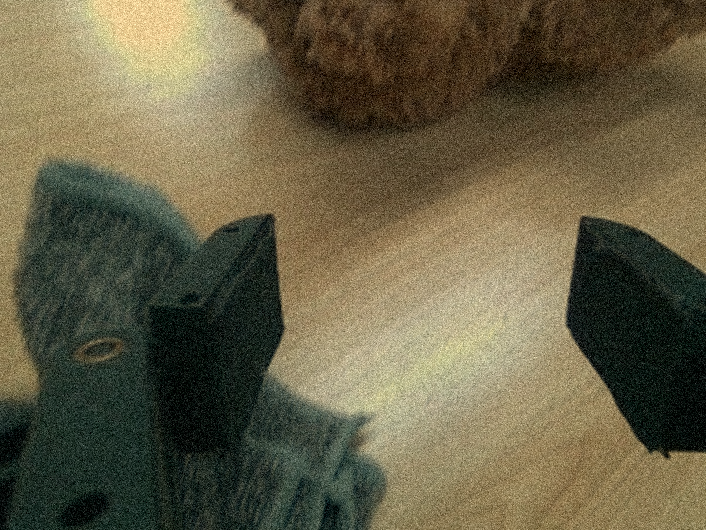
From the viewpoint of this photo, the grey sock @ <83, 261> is 14 centimetres away.
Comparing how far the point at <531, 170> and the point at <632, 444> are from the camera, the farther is the point at <531, 170>.
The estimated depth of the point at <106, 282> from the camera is 14 centimetres.
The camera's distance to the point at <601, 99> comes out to 30 centimetres.
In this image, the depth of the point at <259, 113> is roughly 27 centimetres.
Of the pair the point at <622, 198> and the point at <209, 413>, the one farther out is the point at <622, 198>.
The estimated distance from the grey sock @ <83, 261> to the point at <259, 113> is 15 centimetres.
